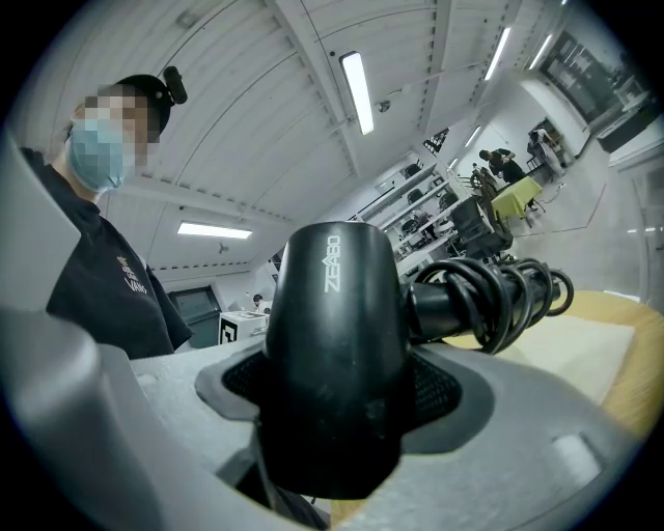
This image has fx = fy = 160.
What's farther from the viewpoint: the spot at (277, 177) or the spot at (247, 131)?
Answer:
spot at (277, 177)
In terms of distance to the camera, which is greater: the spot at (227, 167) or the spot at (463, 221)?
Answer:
spot at (463, 221)
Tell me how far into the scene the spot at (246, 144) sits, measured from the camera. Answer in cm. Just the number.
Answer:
149
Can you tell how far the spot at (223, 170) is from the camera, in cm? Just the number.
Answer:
160
